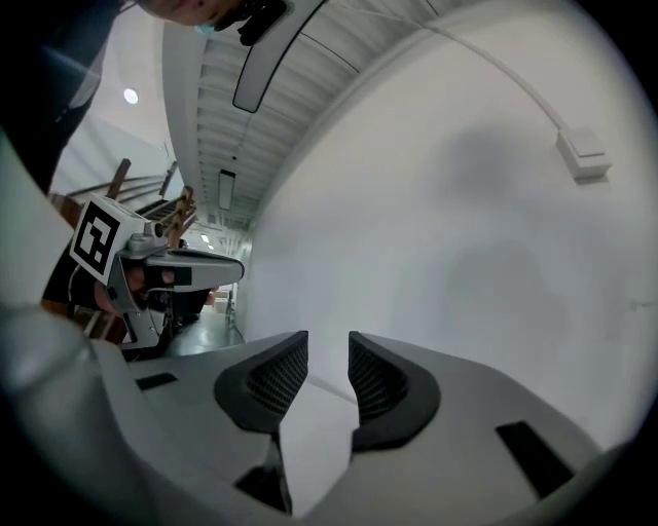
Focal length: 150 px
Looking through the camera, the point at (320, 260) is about 69.3 cm away.
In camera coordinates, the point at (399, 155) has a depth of 40.9 cm.
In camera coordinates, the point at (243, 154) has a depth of 167.9 cm.
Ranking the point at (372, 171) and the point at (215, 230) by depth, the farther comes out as the point at (215, 230).
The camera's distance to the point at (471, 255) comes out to 24.1 cm.
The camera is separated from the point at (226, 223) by 375.7 cm.
